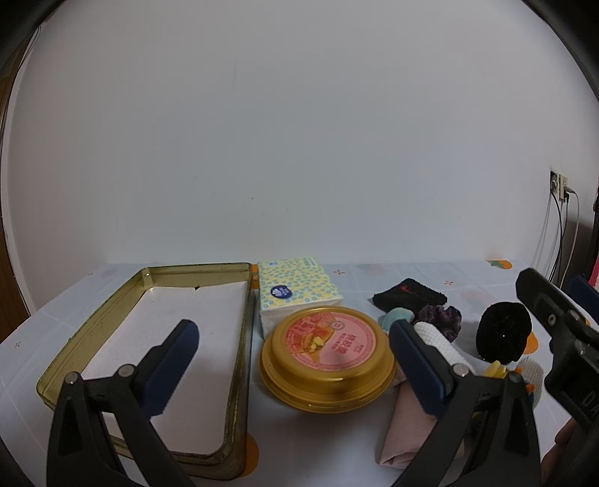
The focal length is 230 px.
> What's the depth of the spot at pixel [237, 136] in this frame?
35.7 centimeters
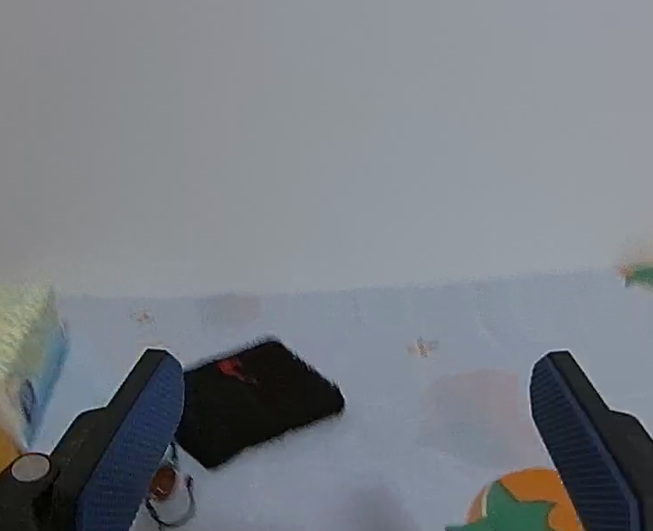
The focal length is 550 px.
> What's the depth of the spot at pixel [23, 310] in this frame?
29.5 centimeters
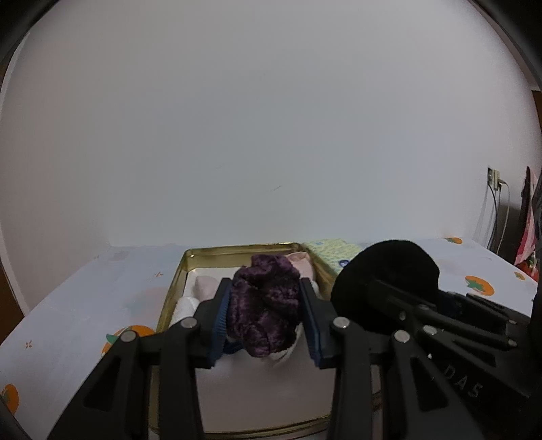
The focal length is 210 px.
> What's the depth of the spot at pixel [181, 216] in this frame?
42.5 centimeters
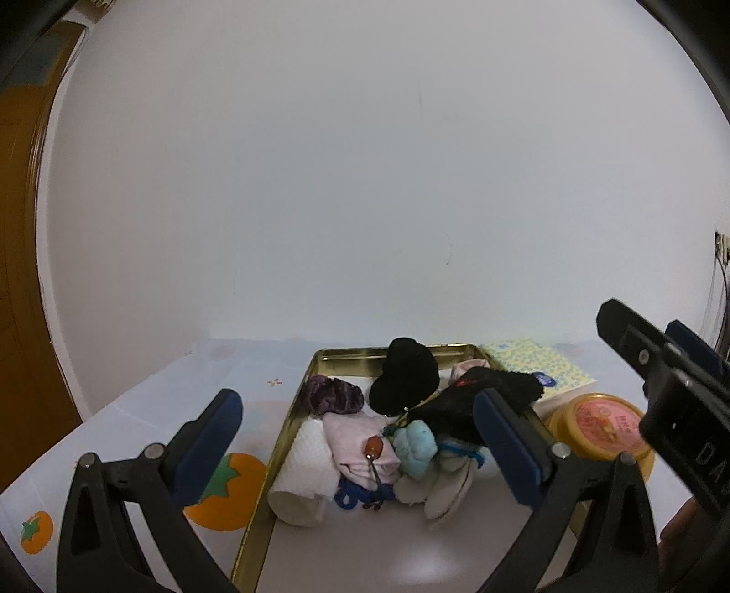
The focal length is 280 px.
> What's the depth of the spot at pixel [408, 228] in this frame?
38.3 centimeters
